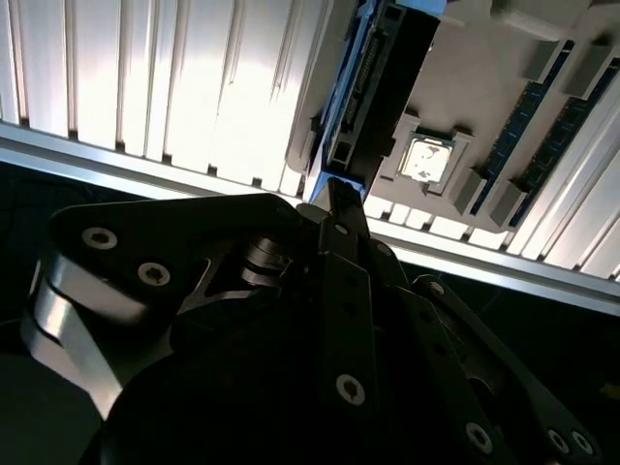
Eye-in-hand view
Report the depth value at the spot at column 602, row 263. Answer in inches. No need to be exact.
Around 14 inches.

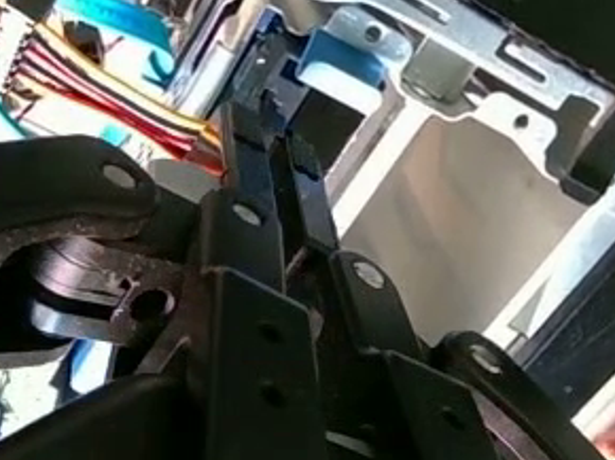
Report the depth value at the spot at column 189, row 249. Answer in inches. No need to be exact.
Around 5 inches.

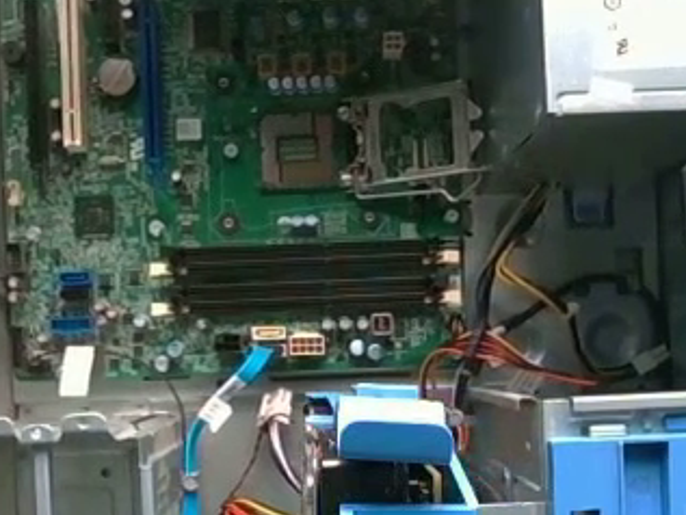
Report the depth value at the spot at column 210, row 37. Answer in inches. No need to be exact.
Around 18 inches.

